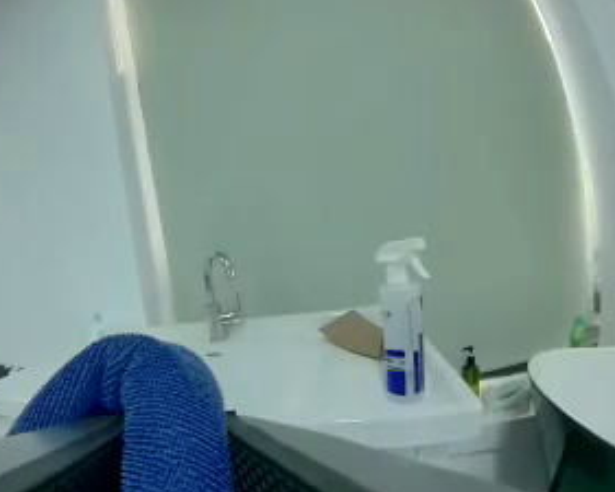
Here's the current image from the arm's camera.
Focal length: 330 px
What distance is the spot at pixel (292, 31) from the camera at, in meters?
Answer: About 1.024 m
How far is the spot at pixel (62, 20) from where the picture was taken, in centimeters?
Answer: About 90.3 cm
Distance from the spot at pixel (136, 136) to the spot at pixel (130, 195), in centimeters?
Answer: About 24.5 cm
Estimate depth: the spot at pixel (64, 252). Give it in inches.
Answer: About 38.2 in
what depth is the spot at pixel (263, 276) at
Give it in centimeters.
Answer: About 109.4 cm
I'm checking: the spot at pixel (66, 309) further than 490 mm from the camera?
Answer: Yes
